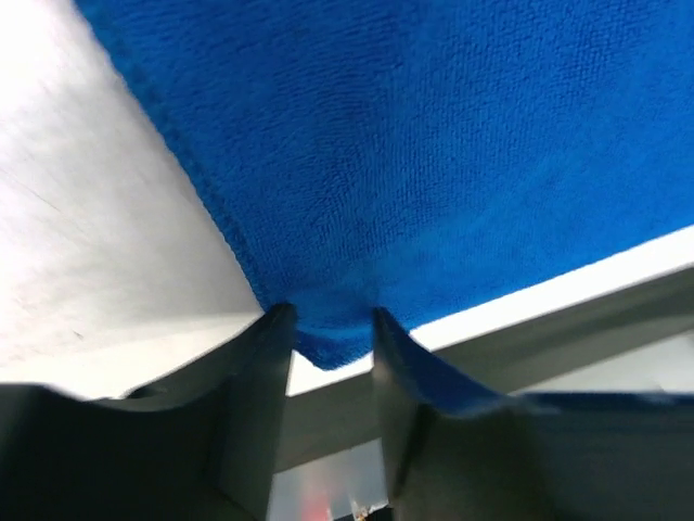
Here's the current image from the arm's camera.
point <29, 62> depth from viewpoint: 7.2 cm.
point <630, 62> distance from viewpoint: 10.3 cm.
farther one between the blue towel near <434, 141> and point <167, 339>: Point <167, 339>.
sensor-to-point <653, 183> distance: 14.7 cm.
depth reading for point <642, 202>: 15.5 cm.
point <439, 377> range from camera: 8.4 cm.
